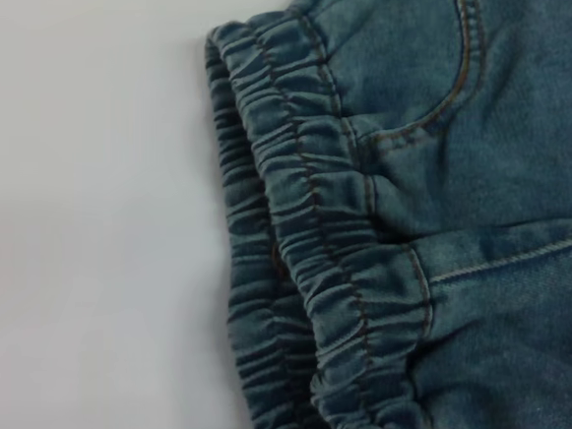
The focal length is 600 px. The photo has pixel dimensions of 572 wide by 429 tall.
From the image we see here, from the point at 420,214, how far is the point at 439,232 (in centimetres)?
1.0

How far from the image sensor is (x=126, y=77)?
0.271 m

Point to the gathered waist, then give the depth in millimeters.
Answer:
(311, 220), 238 millimeters

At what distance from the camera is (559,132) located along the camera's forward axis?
26.8cm

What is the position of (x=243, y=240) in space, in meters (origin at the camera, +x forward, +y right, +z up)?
(0.248, -0.018, -0.011)

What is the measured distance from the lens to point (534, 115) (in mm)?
271

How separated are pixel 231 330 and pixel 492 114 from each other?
15.0cm

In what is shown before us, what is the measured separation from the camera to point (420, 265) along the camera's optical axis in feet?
0.739

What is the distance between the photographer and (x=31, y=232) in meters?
0.250

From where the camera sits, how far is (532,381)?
23.1cm

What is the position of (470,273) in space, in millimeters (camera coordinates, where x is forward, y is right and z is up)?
(228, 69, -22)

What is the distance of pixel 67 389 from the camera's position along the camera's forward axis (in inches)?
9.20

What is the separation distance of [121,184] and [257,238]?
0.209 feet

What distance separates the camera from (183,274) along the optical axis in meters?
0.248

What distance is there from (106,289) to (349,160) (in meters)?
0.112

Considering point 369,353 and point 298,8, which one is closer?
point 369,353
